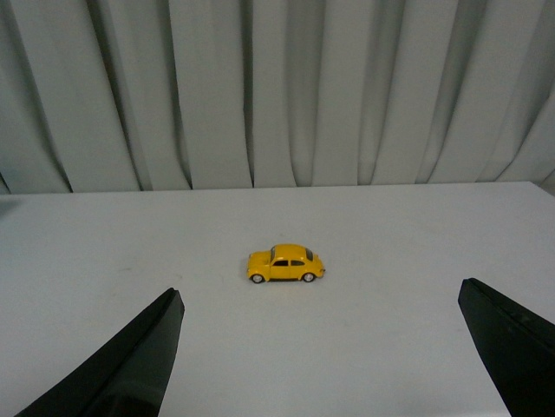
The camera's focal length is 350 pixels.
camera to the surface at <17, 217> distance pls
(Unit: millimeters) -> 670 mm
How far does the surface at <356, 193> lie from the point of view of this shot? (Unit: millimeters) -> 742 mm
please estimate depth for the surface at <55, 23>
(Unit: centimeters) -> 50.5 cm
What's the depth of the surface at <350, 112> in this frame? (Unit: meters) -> 0.599 m
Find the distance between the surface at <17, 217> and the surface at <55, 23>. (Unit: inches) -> 14.9 in
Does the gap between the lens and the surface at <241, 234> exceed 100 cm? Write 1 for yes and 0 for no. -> 0
